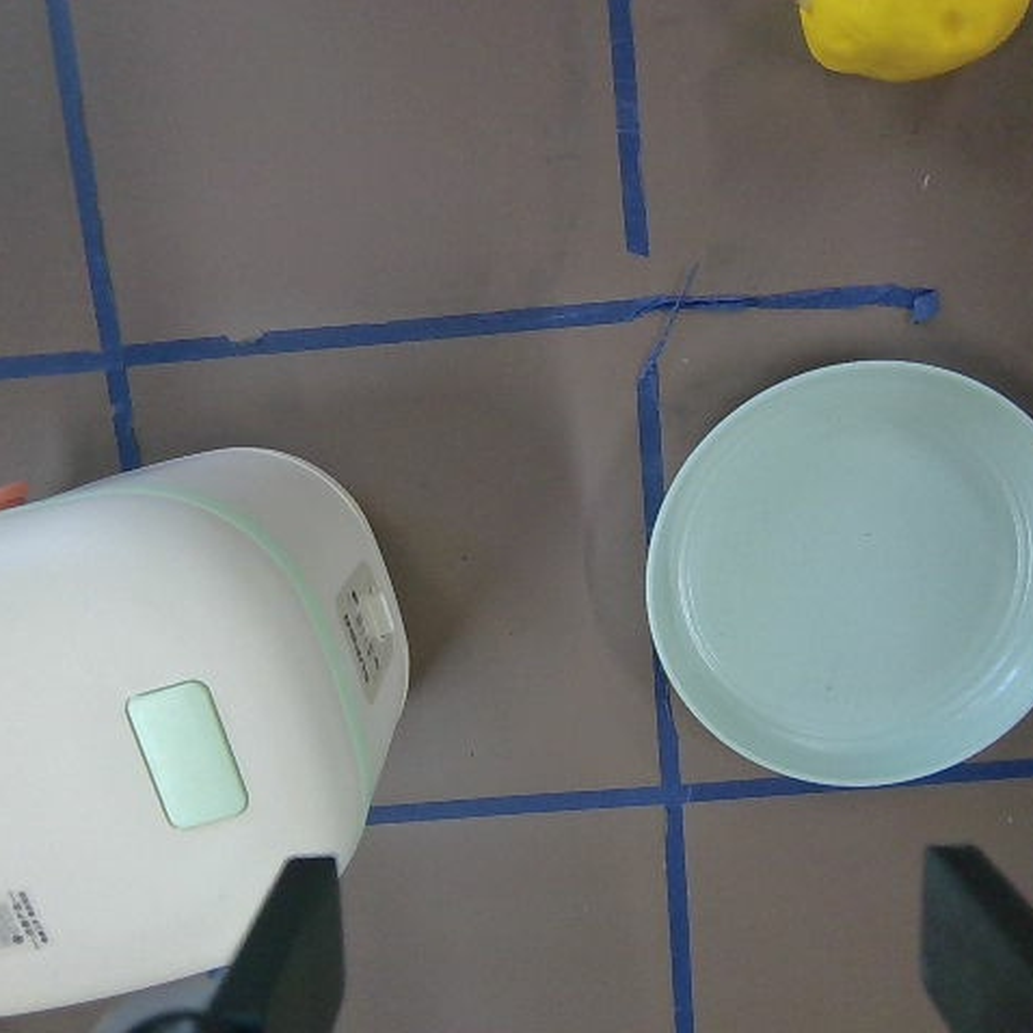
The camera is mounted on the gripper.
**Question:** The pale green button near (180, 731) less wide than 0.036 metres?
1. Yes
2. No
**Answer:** 1. Yes

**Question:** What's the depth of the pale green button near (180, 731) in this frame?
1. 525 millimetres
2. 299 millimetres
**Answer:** 2. 299 millimetres

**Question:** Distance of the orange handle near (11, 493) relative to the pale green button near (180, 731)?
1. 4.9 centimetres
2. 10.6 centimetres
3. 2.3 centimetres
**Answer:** 2. 10.6 centimetres

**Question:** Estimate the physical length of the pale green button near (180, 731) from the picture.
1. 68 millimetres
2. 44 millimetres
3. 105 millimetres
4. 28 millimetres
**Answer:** 2. 44 millimetres

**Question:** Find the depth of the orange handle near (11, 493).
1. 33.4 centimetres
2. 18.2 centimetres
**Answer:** 1. 33.4 centimetres

